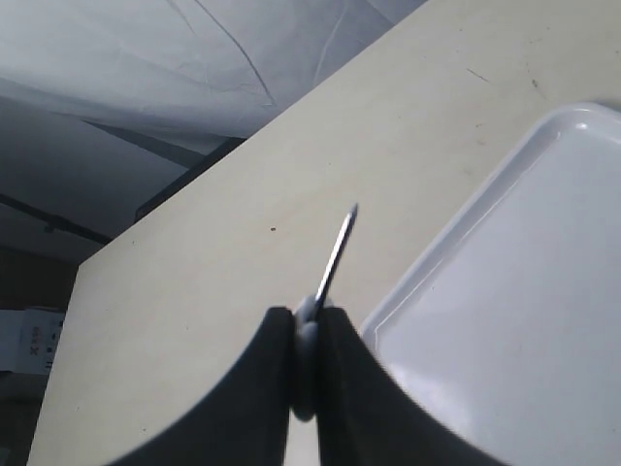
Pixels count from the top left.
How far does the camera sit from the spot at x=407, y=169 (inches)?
~17.9 inches.
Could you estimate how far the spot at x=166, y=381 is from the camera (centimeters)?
~62.1 centimeters.
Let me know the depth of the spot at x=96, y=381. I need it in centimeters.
~77.9 centimeters.
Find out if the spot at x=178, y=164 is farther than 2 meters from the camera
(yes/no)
No.
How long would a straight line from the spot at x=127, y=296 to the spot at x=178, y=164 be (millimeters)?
~531 millimeters.
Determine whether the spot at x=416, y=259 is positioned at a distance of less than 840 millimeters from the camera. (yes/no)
Yes.
